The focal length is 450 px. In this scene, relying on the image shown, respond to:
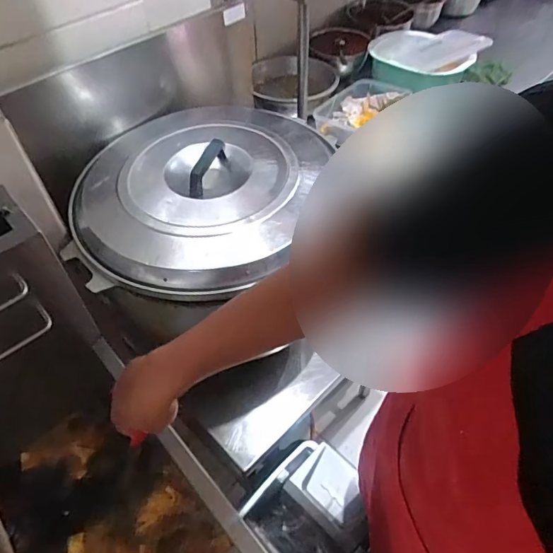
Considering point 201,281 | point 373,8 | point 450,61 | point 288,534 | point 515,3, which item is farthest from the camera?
point 515,3

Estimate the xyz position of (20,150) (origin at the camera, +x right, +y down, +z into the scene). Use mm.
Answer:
(-377, -185, 668)

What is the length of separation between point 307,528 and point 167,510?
1.277 ft

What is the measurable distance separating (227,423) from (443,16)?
1521 mm

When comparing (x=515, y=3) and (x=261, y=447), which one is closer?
(x=261, y=447)

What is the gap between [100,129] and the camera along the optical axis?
3.644 ft

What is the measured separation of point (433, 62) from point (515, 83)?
104.2 centimetres

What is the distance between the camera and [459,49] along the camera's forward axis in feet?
4.014

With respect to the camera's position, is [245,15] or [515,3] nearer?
[245,15]

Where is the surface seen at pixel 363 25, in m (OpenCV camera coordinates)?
(0.263, -0.764, 1.380)

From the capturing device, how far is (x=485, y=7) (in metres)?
1.696

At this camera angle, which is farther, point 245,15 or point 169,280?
point 245,15

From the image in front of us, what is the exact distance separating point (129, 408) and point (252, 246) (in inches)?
12.62

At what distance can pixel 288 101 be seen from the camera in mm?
1175

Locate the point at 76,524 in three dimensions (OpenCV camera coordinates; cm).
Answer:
(-33.1, 41.0, 75.1)

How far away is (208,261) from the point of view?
713mm

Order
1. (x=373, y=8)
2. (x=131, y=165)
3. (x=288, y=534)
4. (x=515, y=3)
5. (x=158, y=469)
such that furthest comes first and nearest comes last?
(x=515, y=3)
(x=373, y=8)
(x=288, y=534)
(x=131, y=165)
(x=158, y=469)

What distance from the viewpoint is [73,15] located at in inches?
34.66

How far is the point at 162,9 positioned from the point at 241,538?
1148 millimetres

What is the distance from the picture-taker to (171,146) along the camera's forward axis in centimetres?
92.9

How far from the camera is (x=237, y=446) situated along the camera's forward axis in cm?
97.8

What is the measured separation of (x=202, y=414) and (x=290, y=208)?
1.623 ft

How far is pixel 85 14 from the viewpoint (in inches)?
35.11
